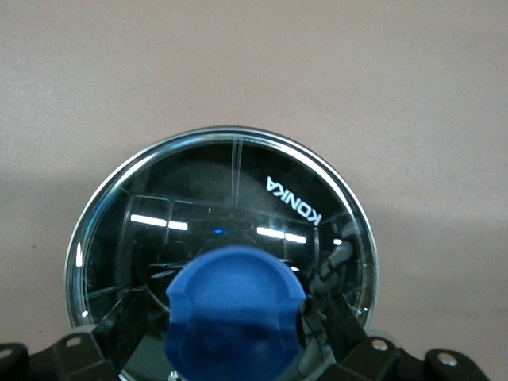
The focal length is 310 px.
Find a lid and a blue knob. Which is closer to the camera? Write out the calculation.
Lid: at (207, 190), depth ≈ 18.1 cm
Blue knob: at (235, 298), depth ≈ 13.0 cm
Depths: 13.0 < 18.1
Answer: blue knob
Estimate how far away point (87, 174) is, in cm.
23.9
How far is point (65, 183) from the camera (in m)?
0.237
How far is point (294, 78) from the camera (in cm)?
25.2
